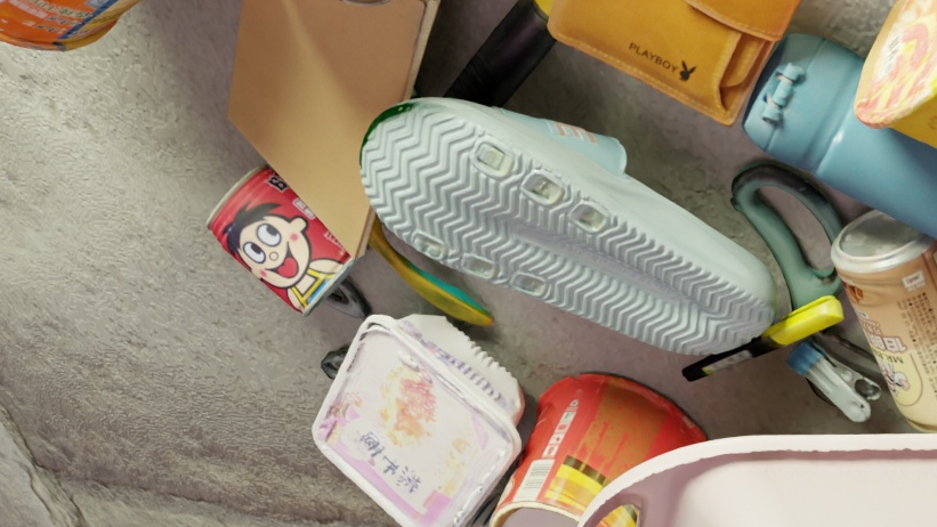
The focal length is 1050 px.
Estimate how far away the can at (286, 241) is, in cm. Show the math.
Endpoints: (234, 184), (360, 317)
Real size ≈ 12.7 cm
Apparent size = √((360 − 234)² + (317 − 184)²) = 183 px
Depth = focal length × real size / apparent size = 1050 × 12.7 / 183 = 72.9 cm
